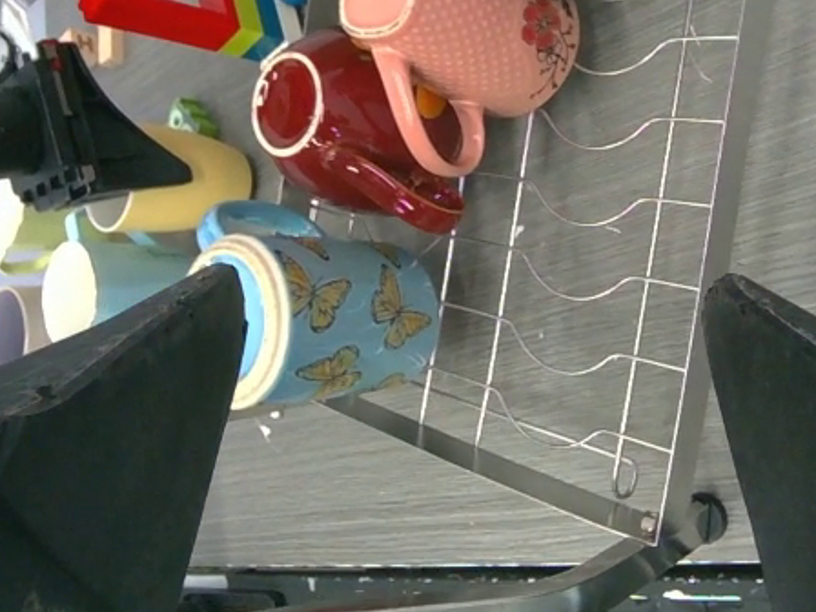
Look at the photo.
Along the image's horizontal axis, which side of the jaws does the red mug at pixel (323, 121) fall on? Left.
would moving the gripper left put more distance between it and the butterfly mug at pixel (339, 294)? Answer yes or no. No.
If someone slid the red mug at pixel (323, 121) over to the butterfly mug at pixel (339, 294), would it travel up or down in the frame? Down.
